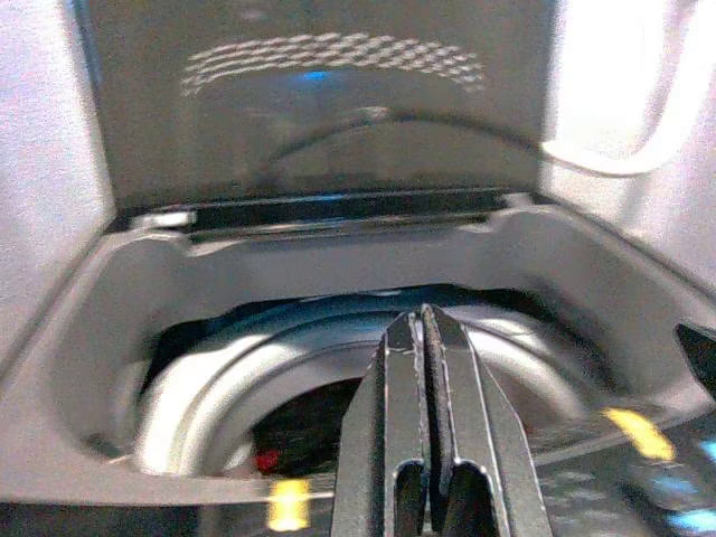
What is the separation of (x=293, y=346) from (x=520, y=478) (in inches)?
17.91

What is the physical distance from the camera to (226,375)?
0.45 meters

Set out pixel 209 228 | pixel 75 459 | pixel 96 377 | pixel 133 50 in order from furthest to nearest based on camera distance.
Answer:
pixel 209 228, pixel 133 50, pixel 96 377, pixel 75 459

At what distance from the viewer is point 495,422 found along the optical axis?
0.240ft

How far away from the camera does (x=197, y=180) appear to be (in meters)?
0.42

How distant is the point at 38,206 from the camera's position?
53.4cm

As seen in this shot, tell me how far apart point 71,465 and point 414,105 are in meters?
0.39

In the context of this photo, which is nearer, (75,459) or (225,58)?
(75,459)

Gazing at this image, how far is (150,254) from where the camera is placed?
1.244 feet

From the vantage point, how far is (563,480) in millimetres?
189

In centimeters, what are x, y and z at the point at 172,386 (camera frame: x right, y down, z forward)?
(-16.9, 10.7, 40.4)

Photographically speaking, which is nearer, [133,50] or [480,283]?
[133,50]

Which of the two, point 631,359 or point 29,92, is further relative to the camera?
point 29,92

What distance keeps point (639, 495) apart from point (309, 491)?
0.439ft

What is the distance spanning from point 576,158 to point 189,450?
488mm

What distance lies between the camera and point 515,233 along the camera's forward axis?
0.46 metres

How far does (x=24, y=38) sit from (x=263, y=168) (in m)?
0.29

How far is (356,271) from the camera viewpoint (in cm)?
45.9

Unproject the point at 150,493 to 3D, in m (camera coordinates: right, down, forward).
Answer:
(-0.088, 0.095, 0.188)

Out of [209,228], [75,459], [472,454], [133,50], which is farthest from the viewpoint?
[209,228]

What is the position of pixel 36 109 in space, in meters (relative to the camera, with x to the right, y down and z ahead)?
(-0.358, -0.173, 0.496)

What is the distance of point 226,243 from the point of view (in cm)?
41.2

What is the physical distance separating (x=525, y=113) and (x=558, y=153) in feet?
0.21
